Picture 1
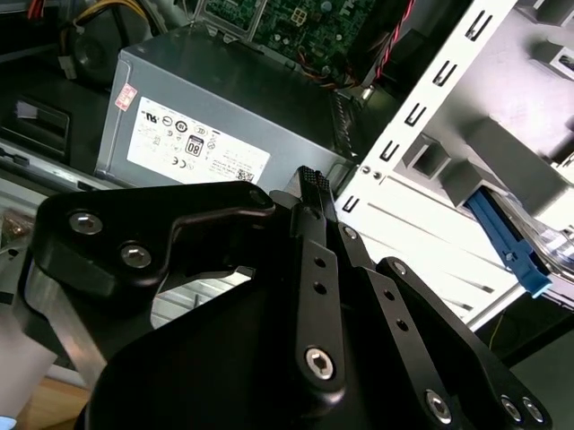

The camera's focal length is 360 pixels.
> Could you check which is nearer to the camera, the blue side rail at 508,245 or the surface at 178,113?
The surface at 178,113 is closer.
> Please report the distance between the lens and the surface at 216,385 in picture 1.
Approximately 6 cm.
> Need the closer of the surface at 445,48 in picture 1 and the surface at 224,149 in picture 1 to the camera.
The surface at 445,48 in picture 1 is closest.
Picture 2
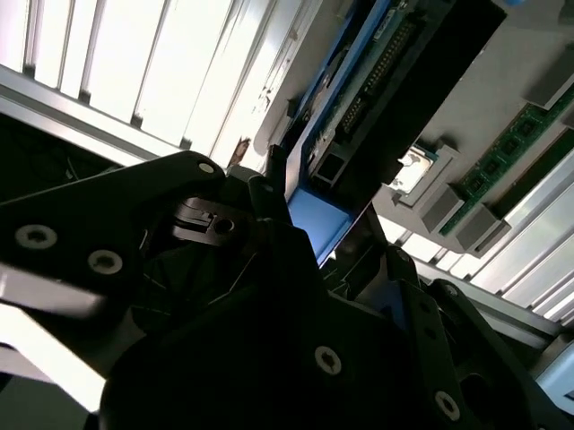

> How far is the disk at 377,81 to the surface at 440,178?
Close to 18 cm.
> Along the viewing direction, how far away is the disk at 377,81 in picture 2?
10 cm from the camera.
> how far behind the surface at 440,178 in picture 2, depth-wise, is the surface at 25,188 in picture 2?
Just about 97 cm.
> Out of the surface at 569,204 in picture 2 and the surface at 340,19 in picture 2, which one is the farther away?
It's the surface at 569,204 in picture 2.
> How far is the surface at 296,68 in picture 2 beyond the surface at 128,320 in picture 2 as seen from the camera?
About 17 cm further away.
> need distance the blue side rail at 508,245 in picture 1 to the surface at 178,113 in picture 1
Looks like 27 cm.
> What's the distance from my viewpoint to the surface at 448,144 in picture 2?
Maybe 26 cm.
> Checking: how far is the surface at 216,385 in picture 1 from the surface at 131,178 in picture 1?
That's roughly 19 cm.
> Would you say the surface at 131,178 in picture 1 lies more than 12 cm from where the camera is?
Yes.
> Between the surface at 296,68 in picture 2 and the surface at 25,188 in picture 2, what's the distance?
I'd say 136 cm.
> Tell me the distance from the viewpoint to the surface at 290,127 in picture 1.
20 cm or so.
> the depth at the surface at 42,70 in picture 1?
31 cm, roughly.
